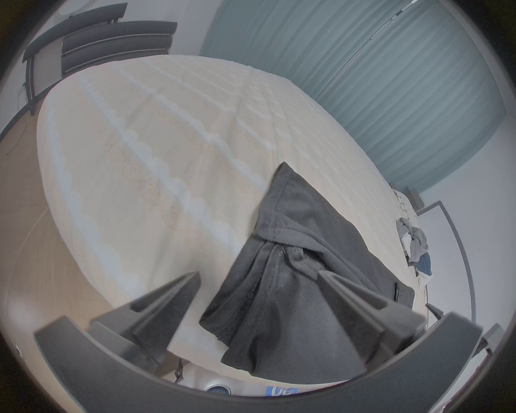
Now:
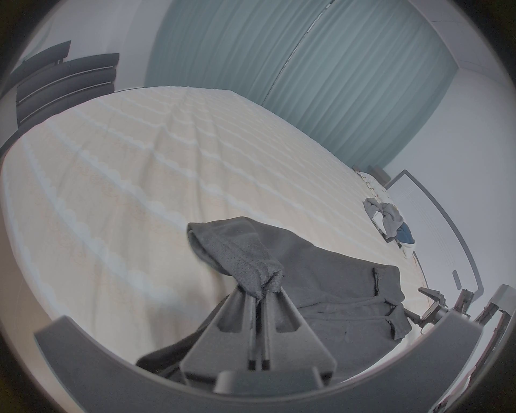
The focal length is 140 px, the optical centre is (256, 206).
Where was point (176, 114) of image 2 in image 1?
[247, 89]
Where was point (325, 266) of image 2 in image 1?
[367, 263]
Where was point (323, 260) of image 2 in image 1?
[366, 258]
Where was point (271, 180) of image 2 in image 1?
[331, 173]
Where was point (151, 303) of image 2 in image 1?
[233, 258]
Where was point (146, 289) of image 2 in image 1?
[230, 243]
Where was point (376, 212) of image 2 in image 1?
[406, 233]
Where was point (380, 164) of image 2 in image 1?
[418, 188]
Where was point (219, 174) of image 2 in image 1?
[292, 154]
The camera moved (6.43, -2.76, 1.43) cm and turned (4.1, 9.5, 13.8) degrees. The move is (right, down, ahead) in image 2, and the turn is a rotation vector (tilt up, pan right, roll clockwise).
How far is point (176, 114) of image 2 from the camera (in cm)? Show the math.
Match in image 1: (247, 89)
Lens distortion: too large to triangulate
Depth ≈ 29.2 cm
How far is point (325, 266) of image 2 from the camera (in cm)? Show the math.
Match in image 1: (367, 263)
Lens distortion: too large to triangulate
Depth ≈ 19.8 cm
